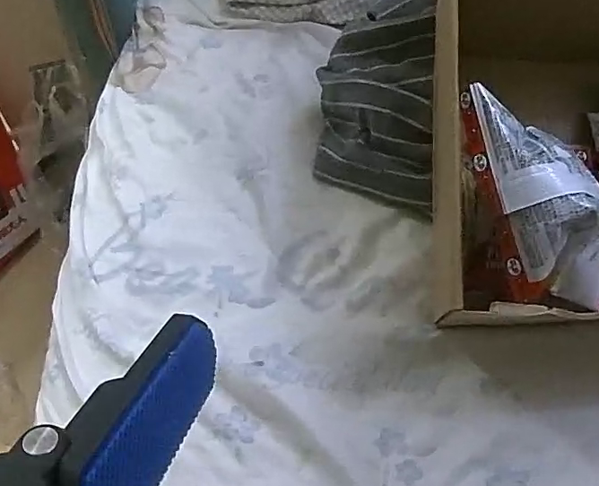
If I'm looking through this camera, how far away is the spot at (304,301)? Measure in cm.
Its depth is about 31.9 cm.
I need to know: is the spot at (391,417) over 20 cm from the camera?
Yes
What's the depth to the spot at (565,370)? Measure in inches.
About 10.6 in from the camera.
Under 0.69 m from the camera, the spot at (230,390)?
Yes
